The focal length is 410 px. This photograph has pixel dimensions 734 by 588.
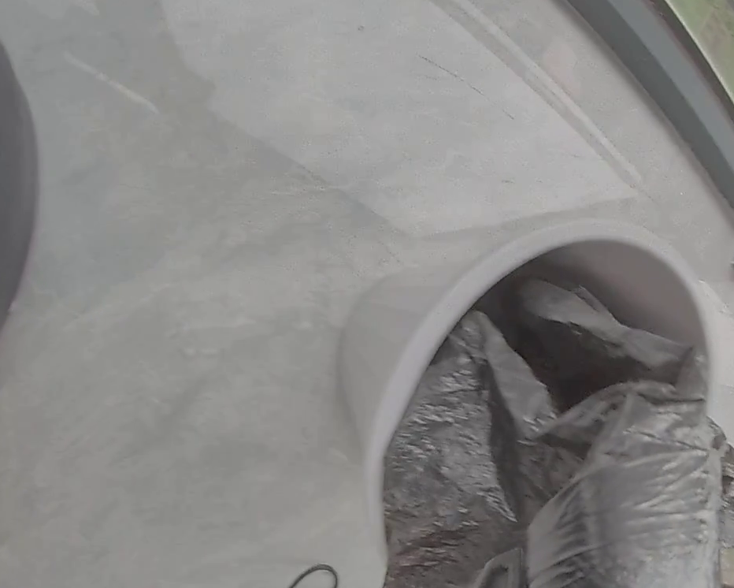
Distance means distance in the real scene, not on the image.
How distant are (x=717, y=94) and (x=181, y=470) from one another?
78.2 cm

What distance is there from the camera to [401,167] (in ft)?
1.241

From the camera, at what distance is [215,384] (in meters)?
0.358

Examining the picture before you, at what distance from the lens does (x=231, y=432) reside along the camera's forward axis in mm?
363

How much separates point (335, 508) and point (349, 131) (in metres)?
0.353

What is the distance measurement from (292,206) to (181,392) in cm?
18.0

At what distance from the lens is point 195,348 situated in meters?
0.353

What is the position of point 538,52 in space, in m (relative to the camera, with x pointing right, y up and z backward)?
(0.167, 0.275, -0.396)

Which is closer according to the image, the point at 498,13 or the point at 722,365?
the point at 498,13

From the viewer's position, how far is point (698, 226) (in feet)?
1.547

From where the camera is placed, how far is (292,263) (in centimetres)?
36.6

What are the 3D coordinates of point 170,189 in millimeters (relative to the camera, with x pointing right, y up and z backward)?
(-163, 85, -340)

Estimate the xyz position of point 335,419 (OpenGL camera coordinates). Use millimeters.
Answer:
(-33, -115, -382)

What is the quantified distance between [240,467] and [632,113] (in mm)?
596

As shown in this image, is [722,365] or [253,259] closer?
[253,259]

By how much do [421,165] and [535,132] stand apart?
0.137 m

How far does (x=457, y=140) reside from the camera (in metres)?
0.387

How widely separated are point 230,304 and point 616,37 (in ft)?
1.681

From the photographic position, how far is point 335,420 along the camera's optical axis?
382 millimetres

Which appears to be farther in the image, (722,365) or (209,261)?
(722,365)

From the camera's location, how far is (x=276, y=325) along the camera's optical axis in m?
0.366
